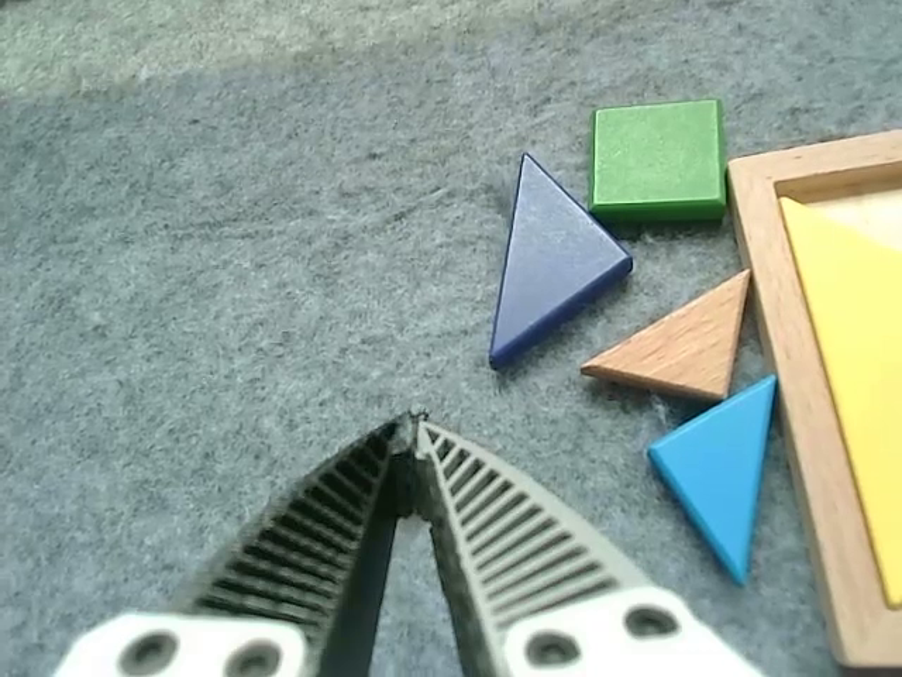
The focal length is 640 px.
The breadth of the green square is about 3.4 cm.
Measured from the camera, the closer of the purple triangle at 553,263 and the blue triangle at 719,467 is the blue triangle.
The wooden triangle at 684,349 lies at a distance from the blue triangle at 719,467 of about 2.8 cm.
